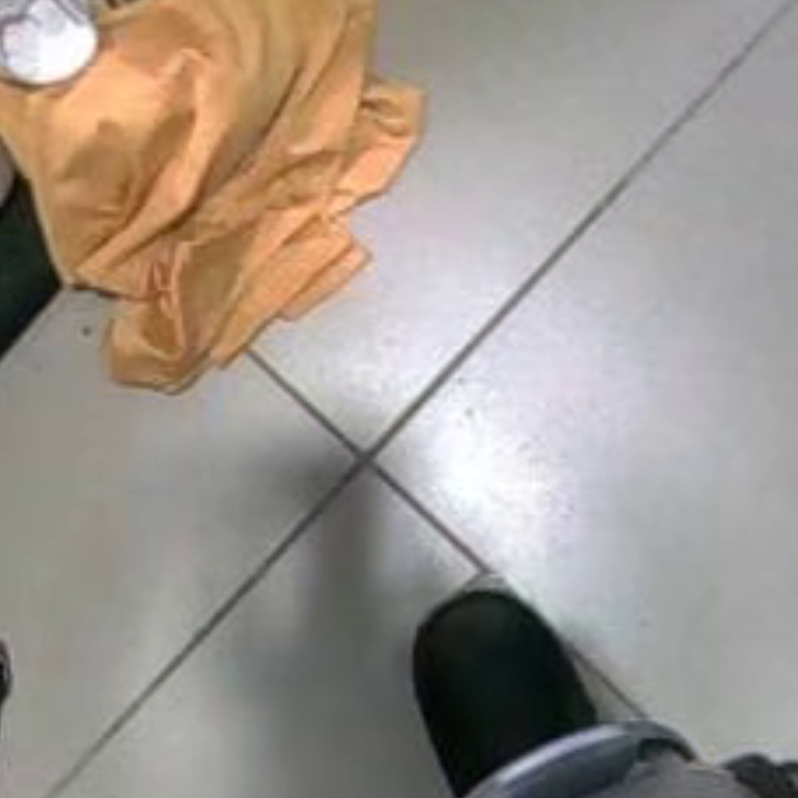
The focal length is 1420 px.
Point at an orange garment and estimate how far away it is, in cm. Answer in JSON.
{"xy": [204, 162], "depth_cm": 58.4}
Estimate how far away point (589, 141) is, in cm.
62.0
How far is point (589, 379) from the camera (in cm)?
62.7
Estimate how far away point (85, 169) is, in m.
0.583
